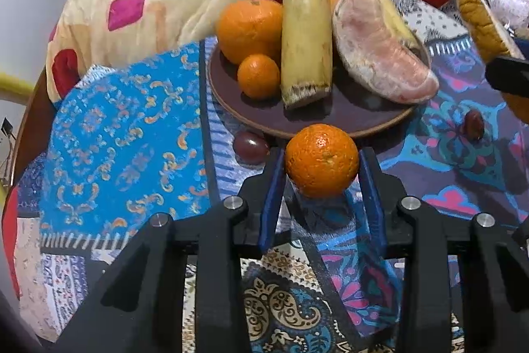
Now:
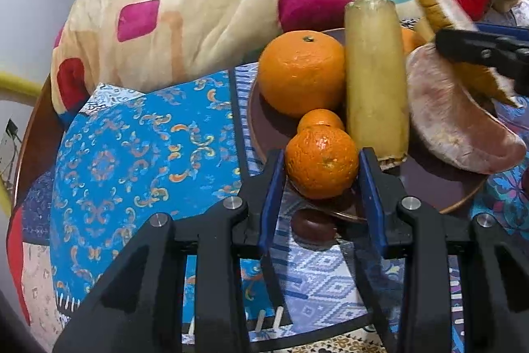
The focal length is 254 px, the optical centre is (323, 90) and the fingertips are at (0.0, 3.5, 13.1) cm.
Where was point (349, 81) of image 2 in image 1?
[282, 29]
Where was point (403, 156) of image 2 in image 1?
[325, 84]
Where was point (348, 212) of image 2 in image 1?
[278, 127]
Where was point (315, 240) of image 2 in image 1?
[251, 156]
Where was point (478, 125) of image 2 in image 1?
[395, 56]
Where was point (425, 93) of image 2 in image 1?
[351, 24]
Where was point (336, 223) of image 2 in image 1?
[269, 142]
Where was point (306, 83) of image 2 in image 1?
[249, 33]
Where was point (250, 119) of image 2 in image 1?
[210, 71]
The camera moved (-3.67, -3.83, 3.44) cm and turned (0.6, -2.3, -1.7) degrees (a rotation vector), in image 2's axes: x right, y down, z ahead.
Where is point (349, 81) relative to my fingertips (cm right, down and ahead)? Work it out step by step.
Same point in image 1: (282, 29)
Lens distortion: small
Corrected for the turn = (282, 29) rotated by (-0.6, 2.3, 1.7) degrees = (294, 31)
Disparity in x = 294 - 349 = -55 px
Pixels from centre = 294 - 323 = -29 px
Depth = (focal length × move right - pixels from centre × move ahead) / disparity = (254 × (-3.67) - (-29) × 3.44) / (-55) = (-932.18 - (-99.76)) / (-55) = -832.42 / (-55) = 15.1 cm
Right of the camera = (x - centre x) × depth / focal length = (349 - 323) × 15.1 / 254 = 1.5 cm
Down from the camera = (y - centre y) × depth / focal length = (81 - 90) × 15.1 / 254 = -0.5 cm
Offset = (right, down, depth) - fingertips = (1.5, -0.5, 15.1) - (0.0, 3.5, 13.1) = (1.5, -4.0, 2.0) cm
If I closed now, would that point be between the fingertips? no
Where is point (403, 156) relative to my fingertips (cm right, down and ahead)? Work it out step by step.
Same point in image 1: (325, 84)
Lens distortion: small
Corrected for the turn = (325, 84) rotated by (-0.6, 2.3, 1.7) degrees = (335, 87)
Disparity in y = 87 - 156 = -69 px
Pixels from centre = 87 - 90 = -3 px
Depth = (focal length × move down - pixels from centre × move ahead) / disparity = (254 × (-3.83) - (-3) × 3.44) / (-69) = (-972.82 - (-10.32)) / (-69) = -962.5 / (-69) = 13.9 cm
Right of the camera ≈ 4.7 cm
Down from the camera ≈ 3.8 cm
Offset = (right, down, depth) - fingertips = (4.7, 3.8, 13.9) - (0.0, 3.5, 13.1) = (4.7, 0.3, 0.8) cm
If I closed now, would that point be between the fingertips? maybe
